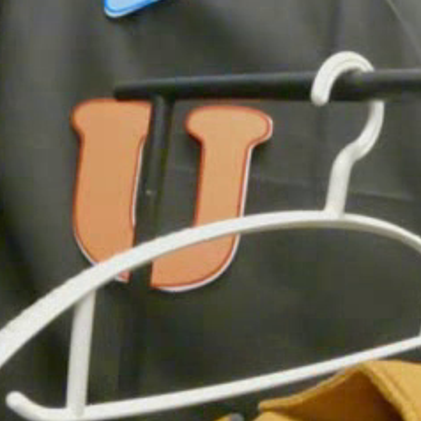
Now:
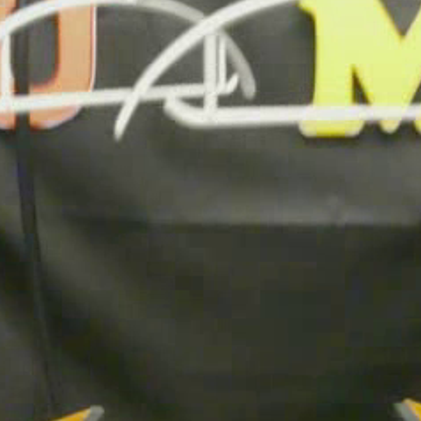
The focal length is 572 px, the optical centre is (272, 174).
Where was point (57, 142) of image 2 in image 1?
[180, 305]
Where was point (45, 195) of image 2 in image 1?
[152, 354]
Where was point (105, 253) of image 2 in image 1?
out of view
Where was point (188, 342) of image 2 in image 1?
out of view
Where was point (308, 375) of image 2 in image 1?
out of view
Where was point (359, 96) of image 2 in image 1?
out of view
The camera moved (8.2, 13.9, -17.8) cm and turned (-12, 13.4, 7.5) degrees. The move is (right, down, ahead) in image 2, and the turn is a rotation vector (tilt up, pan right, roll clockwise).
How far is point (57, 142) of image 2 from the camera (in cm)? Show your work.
Match in image 1: (180, 305)
Lens distortion: too large to triangulate
Estimated depth ≈ 89.7 cm
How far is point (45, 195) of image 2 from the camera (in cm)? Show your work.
Match in image 1: (152, 354)
Lens distortion: too large to triangulate
Estimated depth ≈ 91.1 cm
